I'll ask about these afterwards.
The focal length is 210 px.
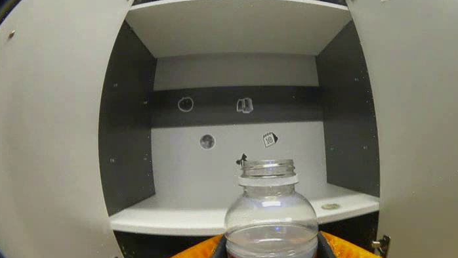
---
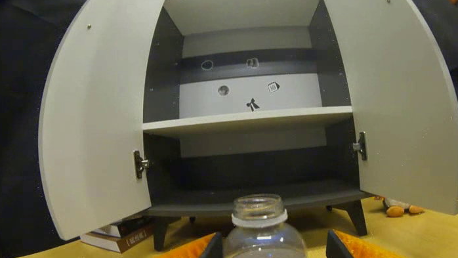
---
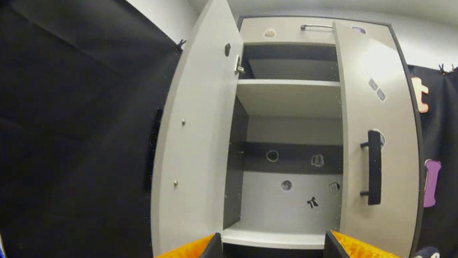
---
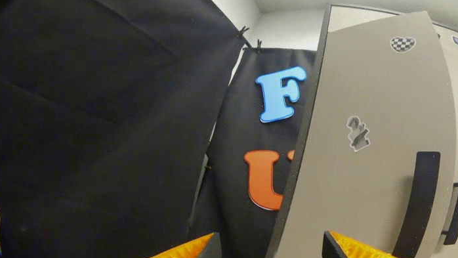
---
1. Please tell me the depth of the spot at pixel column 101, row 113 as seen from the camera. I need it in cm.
It's 61.1 cm away.
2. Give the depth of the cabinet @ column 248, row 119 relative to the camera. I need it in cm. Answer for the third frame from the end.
I'd estimate 41.6 cm.
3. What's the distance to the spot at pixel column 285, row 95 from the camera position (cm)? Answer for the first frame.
Depth: 55.7 cm.
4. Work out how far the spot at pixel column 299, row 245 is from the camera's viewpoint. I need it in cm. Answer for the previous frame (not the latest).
Maybe 39.1 cm.
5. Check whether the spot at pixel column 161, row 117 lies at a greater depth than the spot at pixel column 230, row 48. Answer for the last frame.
No.
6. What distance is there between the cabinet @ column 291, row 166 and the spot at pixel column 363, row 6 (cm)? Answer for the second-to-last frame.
Estimated: 227.2 cm.
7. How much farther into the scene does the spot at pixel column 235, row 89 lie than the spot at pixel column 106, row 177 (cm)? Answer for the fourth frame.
It's 50.3 cm deeper.
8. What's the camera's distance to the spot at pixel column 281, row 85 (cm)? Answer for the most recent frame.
Close to 104.3 cm.
